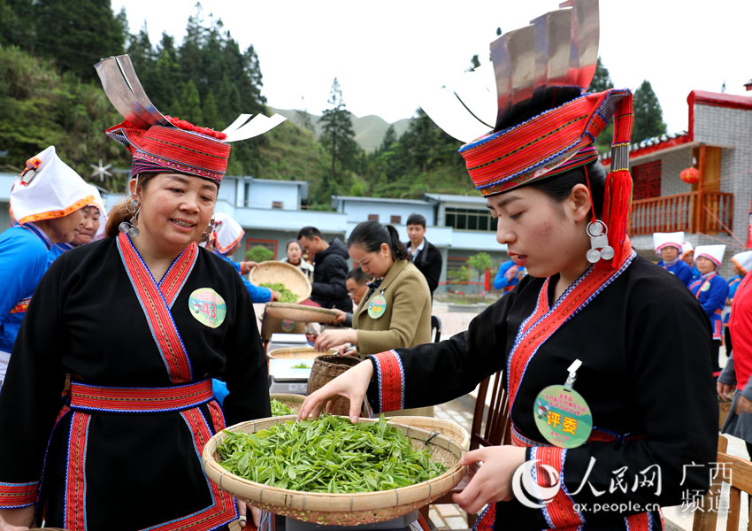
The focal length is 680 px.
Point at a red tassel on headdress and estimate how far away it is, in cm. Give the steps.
Pixel: (619, 184)
Edges: (614, 267), (625, 97)
Apparent span = sqrt((625 - 614)^2 + (267 - 97)^2) = 170 px
Real span ≈ 25.7 cm
Distance from the camera = focal length * real span / apparent span = 680 * 25.7 / 170 = 102.8 cm
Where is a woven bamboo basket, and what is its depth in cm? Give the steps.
Pixel: (340, 501)
Edges: (207, 476), (456, 483)
Apparent span = sqrt((456 - 207)^2 + (483 - 476)^2) = 249 px
Real span ≈ 34.6 cm
Distance from the camera = focal length * real span / apparent span = 680 * 34.6 / 249 = 94.5 cm
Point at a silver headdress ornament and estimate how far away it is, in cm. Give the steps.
Pixel: (149, 113)
Edges: (99, 78), (272, 127)
Apparent span = sqrt((272 - 99)^2 + (127 - 78)^2) = 180 px
Real span ≈ 34.9 cm
Distance from the camera = focal length * real span / apparent span = 680 * 34.9 / 180 = 131.8 cm
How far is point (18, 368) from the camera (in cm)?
123.6
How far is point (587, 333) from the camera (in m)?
1.035
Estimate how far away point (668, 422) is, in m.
0.931
